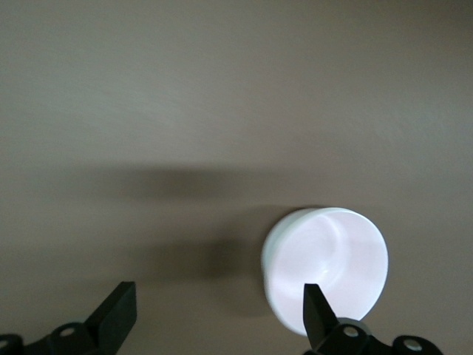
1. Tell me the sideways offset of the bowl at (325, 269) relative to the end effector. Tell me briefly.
Should be 0.104 m to the right.
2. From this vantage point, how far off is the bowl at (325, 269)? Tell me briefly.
Maybe 0.309 m.
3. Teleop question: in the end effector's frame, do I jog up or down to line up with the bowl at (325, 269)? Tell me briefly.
Move the gripper down.
